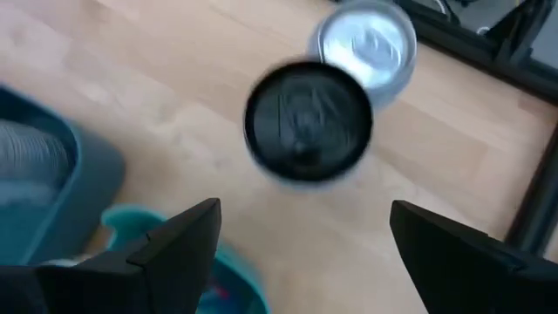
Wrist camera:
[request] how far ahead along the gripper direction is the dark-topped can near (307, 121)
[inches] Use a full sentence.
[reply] Moving straight along its axis, the tool tip reaches the level of the dark-topped can near (307, 121) after 0.8 in.
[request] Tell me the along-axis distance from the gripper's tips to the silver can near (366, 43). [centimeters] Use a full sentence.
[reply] The gripper's remaining advance to be level with the silver can near (366, 43) is 7.2 cm.
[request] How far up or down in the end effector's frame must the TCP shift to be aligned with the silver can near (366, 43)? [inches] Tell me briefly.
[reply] Move the gripper 2.4 in up.
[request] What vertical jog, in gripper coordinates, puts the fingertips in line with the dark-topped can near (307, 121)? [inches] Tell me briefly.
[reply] Go 1.1 in up.
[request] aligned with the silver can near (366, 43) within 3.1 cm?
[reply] nope
